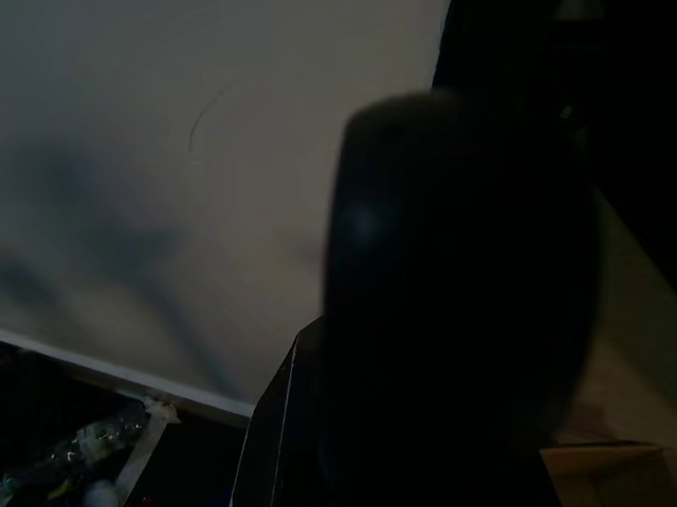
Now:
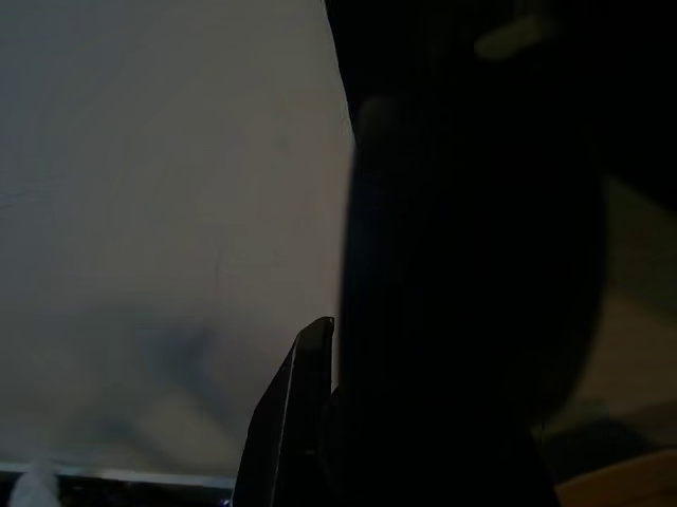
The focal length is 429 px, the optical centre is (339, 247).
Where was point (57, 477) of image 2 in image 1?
out of view
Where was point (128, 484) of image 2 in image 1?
[19, 350]
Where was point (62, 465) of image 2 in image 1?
out of view
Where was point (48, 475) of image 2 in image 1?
out of view
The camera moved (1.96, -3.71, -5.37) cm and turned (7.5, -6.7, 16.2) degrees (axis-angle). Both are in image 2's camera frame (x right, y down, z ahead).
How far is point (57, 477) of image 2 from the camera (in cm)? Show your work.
Match in image 1: out of view, so can't triangulate
Estimated depth ≈ 66.4 cm
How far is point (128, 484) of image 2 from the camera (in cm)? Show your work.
Match in image 1: (19, 350)
Lens distortion: small
Without the rotation = (19, 350) rotated by (-7.5, 6.7, -16.2) degrees = (123, 479)
Shift in x = 123 − 128 = -5 px, too small to triangulate
Estimated depth ≈ 67.6 cm
